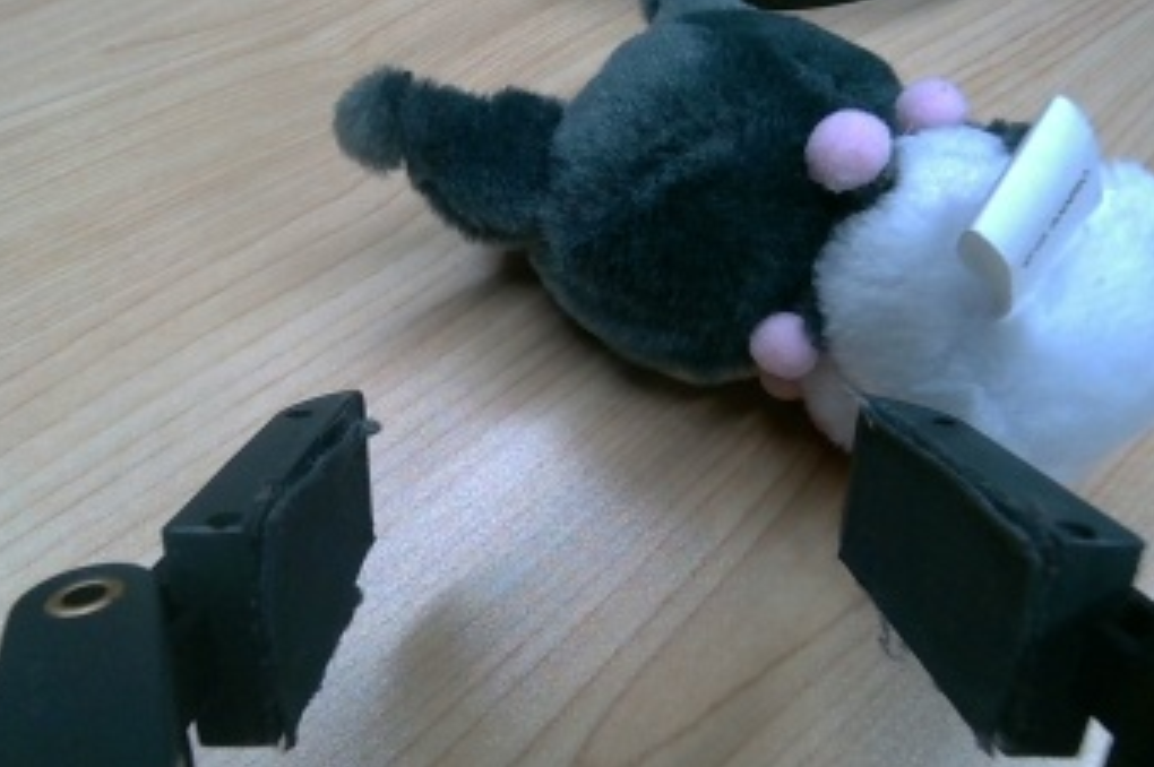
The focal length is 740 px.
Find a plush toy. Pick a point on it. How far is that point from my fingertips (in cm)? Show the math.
Where the fingertips would meet: at (599, 450), depth ≈ 11.4 cm
Plush toy: at (738, 201), depth ≈ 10.9 cm
Forward = object depth - fingertip depth = 10.9 - 11.4 = -0.5 cm
Right of the fingertips ≈ 2.0 cm
Down from the fingertips ≈ -3.7 cm
Distance = sqrt(forward^2 + right^2 + down^2) = sqrt((-0.5)^2 + 2.0^2 + (-3.7)^2) = 4.2 cm
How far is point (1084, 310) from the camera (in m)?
0.087
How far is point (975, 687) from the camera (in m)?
0.072
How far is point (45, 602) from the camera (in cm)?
6.1
